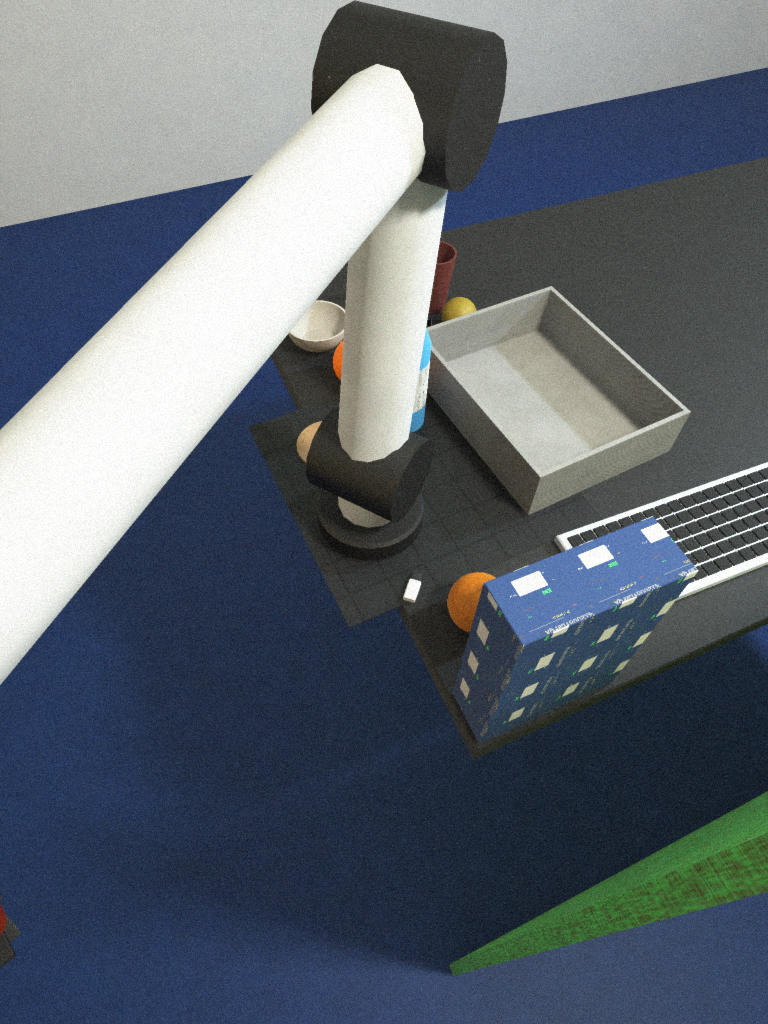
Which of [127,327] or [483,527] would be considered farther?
[483,527]

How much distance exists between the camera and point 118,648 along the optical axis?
173.8cm

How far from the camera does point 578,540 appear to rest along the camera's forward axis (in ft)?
2.734

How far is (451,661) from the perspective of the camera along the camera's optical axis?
0.752 m

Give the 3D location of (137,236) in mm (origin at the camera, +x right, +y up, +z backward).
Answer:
(-1061, 1186, -2860)

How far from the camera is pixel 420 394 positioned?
905 millimetres

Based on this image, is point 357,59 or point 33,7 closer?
point 357,59

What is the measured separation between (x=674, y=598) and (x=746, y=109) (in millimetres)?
4308

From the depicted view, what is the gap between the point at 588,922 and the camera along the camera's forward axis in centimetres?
51.3

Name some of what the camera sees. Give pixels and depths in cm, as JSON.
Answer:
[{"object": "bin", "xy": [548, 397], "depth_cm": 100.3}, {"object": "bowl", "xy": [319, 327], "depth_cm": 108.4}]

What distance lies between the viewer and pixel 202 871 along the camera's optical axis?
1.438m

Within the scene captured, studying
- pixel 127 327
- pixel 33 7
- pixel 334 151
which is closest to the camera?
pixel 127 327

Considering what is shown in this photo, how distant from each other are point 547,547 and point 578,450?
6.91 inches

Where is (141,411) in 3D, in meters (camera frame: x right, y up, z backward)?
(-0.124, 0.052, -0.341)

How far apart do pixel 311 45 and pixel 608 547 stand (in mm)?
3144

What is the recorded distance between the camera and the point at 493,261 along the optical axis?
1.216m

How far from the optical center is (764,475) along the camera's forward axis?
903 mm

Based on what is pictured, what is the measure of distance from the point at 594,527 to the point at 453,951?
1027mm
